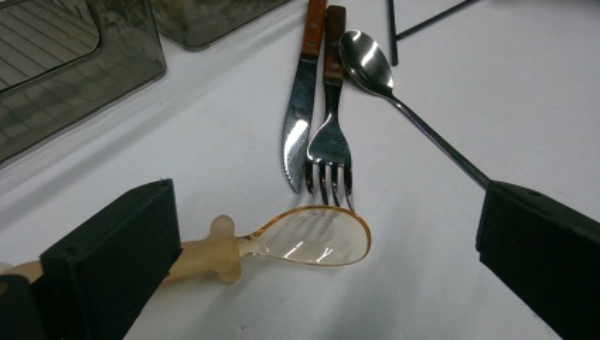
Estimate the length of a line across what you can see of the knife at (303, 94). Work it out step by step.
Real span ≈ 1.4 cm
Edge pixels: (291, 93), (313, 96)
Span in pixels = √((313 - 291)² + (96 - 93)²) = 22 px
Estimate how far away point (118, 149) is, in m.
0.156
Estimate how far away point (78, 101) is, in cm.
15.7
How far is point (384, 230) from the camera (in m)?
0.142
